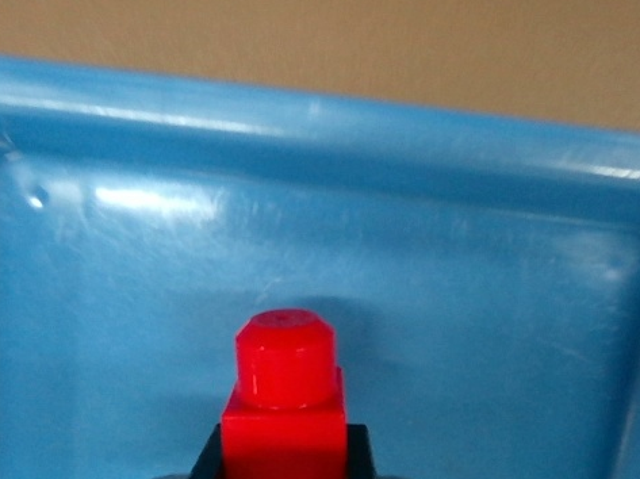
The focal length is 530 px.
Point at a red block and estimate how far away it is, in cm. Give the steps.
Pixel: (283, 420)
Endpoints: (222, 429), (345, 424)
Apparent size = √((345 − 222)² + (429 − 424)²) = 123 px
True size ≈ 3.1 cm
Distance = focal length × true size / apparent size = 530 × 3.1 / 123 = 13.4 cm
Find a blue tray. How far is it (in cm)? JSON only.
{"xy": [532, 286], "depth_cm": 16.9}
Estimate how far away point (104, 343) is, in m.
0.175
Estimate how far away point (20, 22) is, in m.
0.160
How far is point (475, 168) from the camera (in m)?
0.138
